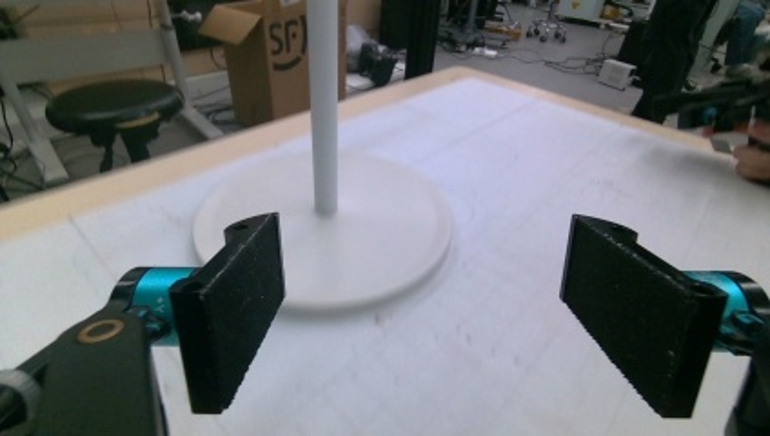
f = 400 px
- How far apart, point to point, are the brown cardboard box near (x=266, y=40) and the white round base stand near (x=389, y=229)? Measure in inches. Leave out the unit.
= 61
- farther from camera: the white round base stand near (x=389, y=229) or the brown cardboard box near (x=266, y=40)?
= brown cardboard box
